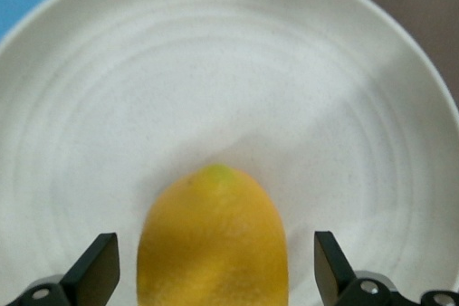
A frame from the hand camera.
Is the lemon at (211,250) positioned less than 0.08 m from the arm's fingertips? Yes
